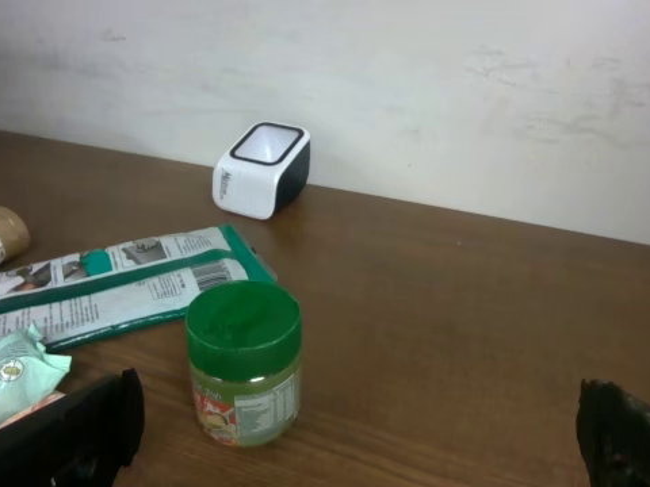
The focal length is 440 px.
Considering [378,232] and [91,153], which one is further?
[91,153]

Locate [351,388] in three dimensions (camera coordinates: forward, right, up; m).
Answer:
(0.320, 0.020, -0.106)

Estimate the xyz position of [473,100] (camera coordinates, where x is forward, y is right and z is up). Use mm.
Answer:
(543, 188, 180)

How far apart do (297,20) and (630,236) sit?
51.9 centimetres

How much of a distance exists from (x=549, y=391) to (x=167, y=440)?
0.273 metres

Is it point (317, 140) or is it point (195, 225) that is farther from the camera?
point (317, 140)

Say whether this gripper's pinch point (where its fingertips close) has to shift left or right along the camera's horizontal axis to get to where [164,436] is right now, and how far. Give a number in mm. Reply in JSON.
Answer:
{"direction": "left", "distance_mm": 106}

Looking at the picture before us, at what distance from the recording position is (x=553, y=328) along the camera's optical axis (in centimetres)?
39.0

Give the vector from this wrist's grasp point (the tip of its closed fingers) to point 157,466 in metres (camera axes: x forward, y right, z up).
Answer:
(0.169, -0.104, -0.097)

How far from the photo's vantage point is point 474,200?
599 millimetres

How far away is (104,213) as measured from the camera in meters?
0.544

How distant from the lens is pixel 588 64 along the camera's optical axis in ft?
1.598

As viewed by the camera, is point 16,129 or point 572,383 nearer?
point 572,383

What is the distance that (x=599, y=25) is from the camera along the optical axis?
0.468 m

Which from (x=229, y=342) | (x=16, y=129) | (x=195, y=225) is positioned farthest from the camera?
(x=16, y=129)

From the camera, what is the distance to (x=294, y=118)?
2.054 ft

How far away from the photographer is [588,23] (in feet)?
1.545

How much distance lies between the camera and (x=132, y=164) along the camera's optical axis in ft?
2.266

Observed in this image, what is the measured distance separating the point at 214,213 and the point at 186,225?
0.045m

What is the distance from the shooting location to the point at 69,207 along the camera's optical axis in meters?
0.550

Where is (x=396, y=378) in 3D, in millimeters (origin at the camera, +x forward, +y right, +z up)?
(331, 54, -102)

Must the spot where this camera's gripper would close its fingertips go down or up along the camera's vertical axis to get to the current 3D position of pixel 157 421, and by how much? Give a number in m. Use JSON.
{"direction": "down", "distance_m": 0.081}

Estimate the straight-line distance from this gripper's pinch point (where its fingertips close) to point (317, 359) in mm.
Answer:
257

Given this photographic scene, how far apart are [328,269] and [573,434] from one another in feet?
0.849

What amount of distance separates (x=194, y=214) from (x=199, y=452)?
1.102ft

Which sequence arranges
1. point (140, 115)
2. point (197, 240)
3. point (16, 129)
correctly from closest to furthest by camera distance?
point (197, 240) → point (140, 115) → point (16, 129)

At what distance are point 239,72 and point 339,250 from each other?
0.311 meters
